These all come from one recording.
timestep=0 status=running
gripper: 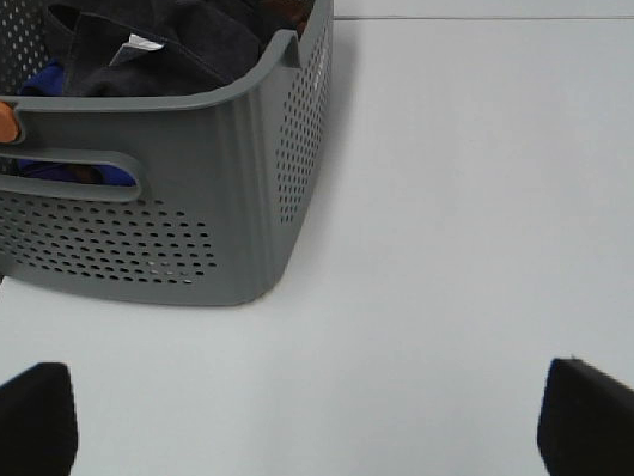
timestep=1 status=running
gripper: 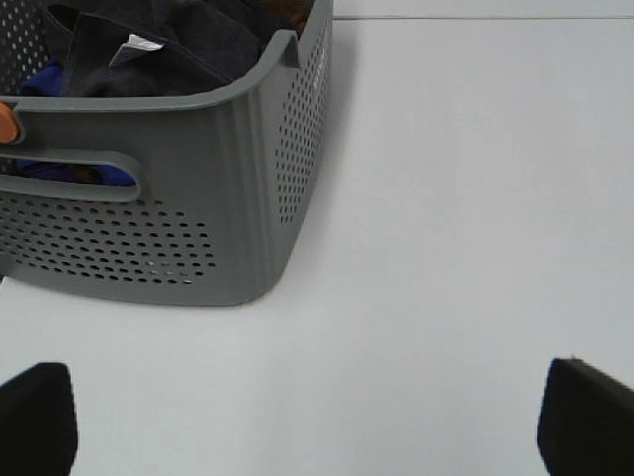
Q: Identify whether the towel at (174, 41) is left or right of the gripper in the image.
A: left
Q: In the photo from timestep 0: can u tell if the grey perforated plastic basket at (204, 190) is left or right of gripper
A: left
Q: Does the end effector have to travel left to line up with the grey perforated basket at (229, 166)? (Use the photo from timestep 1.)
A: yep
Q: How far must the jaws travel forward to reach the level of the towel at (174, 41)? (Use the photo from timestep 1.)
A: 16.1 inches
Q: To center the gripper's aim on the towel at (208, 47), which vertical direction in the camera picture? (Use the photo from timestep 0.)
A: up
